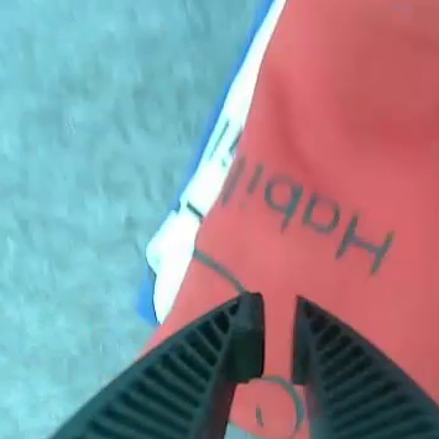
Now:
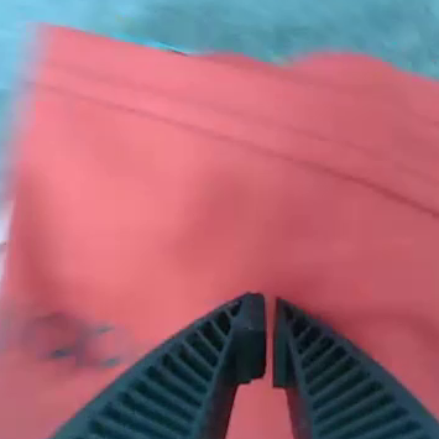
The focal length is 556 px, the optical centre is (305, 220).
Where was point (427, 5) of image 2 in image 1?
out of view
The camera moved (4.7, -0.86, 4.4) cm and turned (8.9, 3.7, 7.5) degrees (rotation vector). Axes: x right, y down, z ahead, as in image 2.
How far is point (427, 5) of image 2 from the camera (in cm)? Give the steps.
Match in image 1: out of view, so can't triangulate
Estimated depth ≈ 24.1 cm
